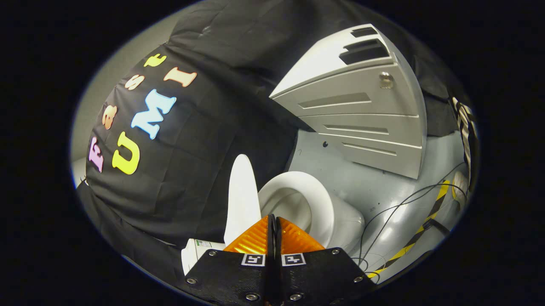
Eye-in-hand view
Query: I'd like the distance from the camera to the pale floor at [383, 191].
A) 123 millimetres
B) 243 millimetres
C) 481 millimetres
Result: C) 481 millimetres
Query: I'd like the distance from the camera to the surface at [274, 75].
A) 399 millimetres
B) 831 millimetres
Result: B) 831 millimetres
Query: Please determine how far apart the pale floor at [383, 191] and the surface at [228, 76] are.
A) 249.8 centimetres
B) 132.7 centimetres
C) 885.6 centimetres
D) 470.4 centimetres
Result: B) 132.7 centimetres
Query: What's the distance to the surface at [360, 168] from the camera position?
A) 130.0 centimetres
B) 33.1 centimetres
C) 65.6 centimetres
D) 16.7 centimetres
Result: C) 65.6 centimetres
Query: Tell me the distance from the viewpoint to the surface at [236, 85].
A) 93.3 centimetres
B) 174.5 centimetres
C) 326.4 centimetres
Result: A) 93.3 centimetres
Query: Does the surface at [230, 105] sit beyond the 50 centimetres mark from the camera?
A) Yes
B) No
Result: A) Yes
